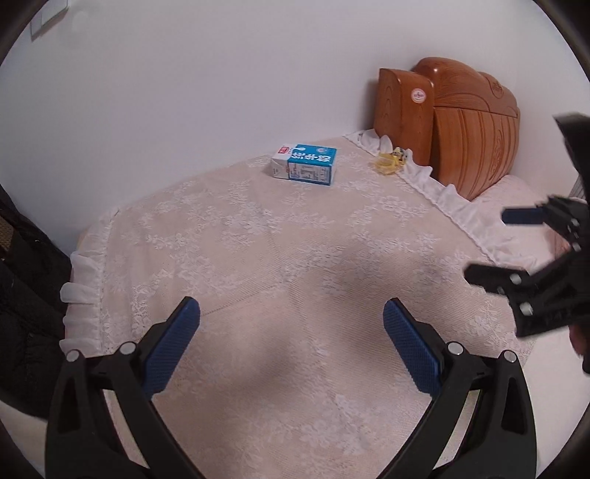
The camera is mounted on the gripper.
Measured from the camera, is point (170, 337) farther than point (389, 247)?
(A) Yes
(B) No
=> B
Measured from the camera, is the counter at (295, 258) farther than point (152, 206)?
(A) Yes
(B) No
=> B
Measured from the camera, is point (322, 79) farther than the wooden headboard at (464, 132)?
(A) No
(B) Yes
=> A
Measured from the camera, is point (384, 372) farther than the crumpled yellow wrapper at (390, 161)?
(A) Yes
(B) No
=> B
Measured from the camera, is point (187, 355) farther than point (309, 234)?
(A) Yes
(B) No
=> B
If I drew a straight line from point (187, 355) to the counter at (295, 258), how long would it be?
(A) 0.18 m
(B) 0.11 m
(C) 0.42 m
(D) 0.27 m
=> A
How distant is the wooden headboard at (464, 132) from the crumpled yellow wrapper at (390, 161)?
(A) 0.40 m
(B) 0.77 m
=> A
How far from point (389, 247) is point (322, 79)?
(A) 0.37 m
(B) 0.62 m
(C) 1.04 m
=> A
